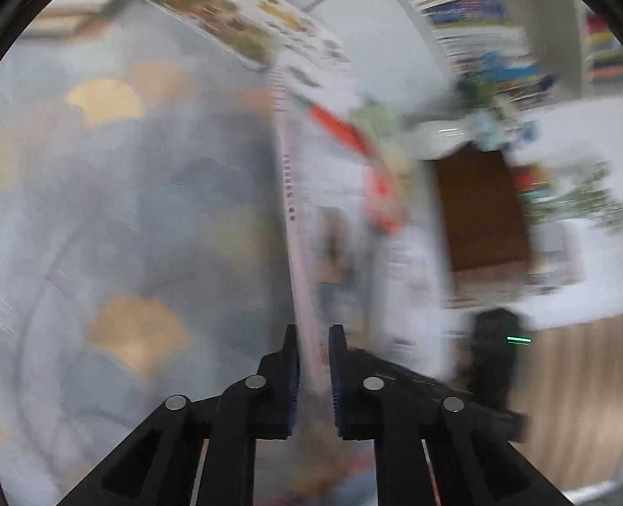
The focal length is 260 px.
Point column 156, row 187 sits 4.9in from the camera.
Measured from the camera, the closer of point column 121, row 274 and point column 448, row 179 is point column 121, row 274.
Along the camera's viewing axis, point column 476, row 76 is 15.0in out.
Along the camera's viewing axis, point column 457, row 286 is 21.9in out.
From the camera, point column 440, row 80 is more distant than point column 142, row 289 by 12.1in.
